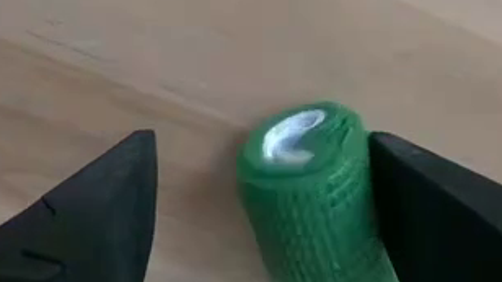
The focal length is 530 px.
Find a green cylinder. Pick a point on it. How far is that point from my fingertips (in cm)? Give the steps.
Where the fingertips would meet: pixel (273, 152), depth ≈ 10.9 cm
Green cylinder: pixel (317, 214), depth ≈ 9.5 cm
Ahead = object depth − fingertip depth = 9.5 − 10.9 = -1.4 cm
Right of the fingertips ≈ 0.6 cm
Down from the fingertips ≈ 0.9 cm
Straight-line distance = √(ahead² + right² + down²) = √((-1.4)² + 0.6² + 0.9²) = 1.8 cm
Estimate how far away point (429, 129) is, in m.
0.12
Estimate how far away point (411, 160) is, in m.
0.09
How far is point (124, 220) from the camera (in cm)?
8.1
